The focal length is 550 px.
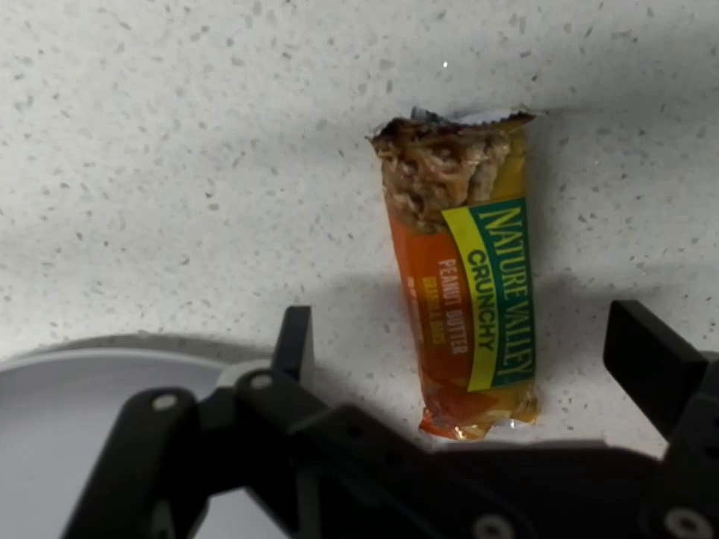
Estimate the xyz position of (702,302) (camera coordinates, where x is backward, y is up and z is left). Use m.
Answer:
(-0.202, -0.012, -0.127)

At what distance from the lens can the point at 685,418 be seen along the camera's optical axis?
0.09 metres

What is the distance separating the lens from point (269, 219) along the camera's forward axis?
0.615 feet

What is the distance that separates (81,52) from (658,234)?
19.8 cm

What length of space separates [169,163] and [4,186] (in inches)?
2.22

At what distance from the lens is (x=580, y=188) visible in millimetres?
184

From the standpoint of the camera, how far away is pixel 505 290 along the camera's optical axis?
0.563 ft

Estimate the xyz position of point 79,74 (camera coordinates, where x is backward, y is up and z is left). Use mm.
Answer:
(-167, 60, 86)

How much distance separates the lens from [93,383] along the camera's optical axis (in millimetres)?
209

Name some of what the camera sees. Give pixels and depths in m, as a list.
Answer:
- granola bar (464,284): 0.171 m

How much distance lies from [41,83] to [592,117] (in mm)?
173

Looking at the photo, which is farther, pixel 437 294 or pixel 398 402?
pixel 398 402

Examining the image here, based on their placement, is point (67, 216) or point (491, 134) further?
point (67, 216)

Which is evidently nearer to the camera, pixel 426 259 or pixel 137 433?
pixel 137 433

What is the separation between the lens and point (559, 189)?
7.24 inches

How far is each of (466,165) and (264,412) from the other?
0.09 m

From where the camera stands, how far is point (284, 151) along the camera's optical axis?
0.18 metres

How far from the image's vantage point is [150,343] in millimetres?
207
